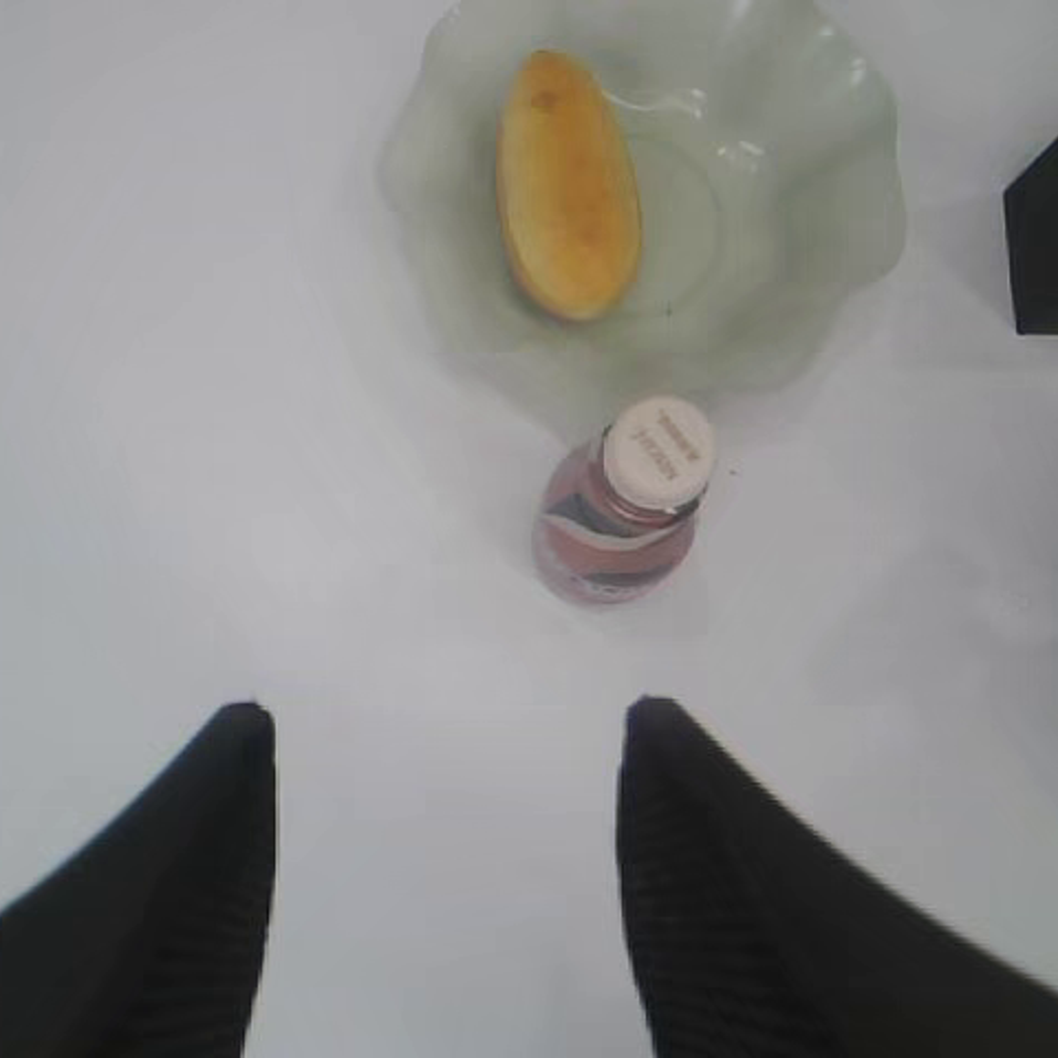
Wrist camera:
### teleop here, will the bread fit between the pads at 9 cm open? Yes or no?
yes

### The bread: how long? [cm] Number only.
11.7

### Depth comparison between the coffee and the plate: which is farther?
plate

